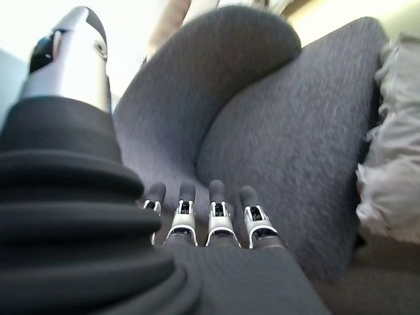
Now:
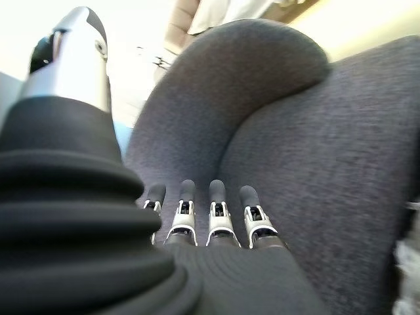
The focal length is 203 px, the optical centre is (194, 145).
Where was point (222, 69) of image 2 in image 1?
[209, 50]
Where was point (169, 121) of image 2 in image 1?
[155, 100]
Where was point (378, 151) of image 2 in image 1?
[339, 99]
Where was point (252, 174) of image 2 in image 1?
[234, 143]
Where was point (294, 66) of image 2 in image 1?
[271, 46]
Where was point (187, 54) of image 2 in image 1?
[176, 37]
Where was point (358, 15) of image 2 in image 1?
[321, 28]
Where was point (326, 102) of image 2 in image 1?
[298, 73]
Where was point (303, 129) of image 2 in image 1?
[279, 96]
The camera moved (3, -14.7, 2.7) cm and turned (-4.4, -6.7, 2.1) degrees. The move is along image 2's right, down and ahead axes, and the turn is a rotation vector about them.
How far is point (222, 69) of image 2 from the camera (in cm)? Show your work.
Match in image 1: (209, 50)
Lens distortion: small
Corrected for the turn = (209, 50) rotated by (4.4, 6.7, -2.1) degrees = (230, 28)
Disparity in y = 28 - 69 = -41 px
Pixels from centre = 28 - 145 = -117 px
Depth = (focal length × move down - pixels from centre × move ahead) / disparity = (203 × (-14.7) - (-117) × 2.7) / (-41) = (-2984.1 - (-315.9)) / (-41) = -2668.2 / (-41) = 65.1 cm
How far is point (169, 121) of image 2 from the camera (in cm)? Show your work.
Match in image 1: (155, 100)
Lens distortion: small
Corrected for the turn = (155, 100) rotated by (4.4, 6.7, -2.1) degrees = (177, 85)
Disparity in y = 85 - 121 = -36 px
Pixels from centre = 85 - 145 = -60 px
Depth = (focal length × move down - pixels from centre × move ahead) / disparity = (203 × (-14.7) - (-60) × 2.7) / (-36) = (-2984.1 - (-162)) / (-36) = -2822.1 / (-36) = 78.4 cm
